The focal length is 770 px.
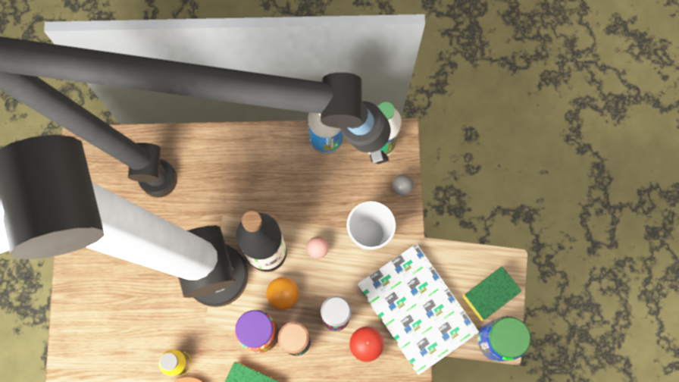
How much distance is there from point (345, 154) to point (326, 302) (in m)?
0.34

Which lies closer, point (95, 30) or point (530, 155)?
point (95, 30)

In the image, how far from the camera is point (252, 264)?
57.09 inches

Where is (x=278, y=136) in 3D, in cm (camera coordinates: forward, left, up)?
(155.2, 12.3, 11.1)

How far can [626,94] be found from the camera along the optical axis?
7.383ft

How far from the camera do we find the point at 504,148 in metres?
2.21

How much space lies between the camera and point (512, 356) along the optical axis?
1.34 meters

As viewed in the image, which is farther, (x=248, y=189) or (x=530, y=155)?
(x=530, y=155)

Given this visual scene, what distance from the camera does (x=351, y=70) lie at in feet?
5.63

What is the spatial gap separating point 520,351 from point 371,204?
37.2cm

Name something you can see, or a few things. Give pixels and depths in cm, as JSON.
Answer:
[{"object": "cup", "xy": [370, 225], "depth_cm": 150.4}, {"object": "bottle", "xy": [261, 241], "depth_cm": 127.1}, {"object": "ball", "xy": [317, 247], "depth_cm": 145.3}, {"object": "jar", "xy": [257, 331], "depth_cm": 131.3}]

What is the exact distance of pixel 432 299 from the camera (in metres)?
1.46

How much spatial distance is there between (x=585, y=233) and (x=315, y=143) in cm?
100.2

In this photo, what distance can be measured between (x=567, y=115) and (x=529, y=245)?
405 millimetres

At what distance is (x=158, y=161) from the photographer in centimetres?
140.1

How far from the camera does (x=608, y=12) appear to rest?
2315mm

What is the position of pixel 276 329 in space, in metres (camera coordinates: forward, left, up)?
(1.386, 0.113, -0.249)

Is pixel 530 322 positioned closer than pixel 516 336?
No
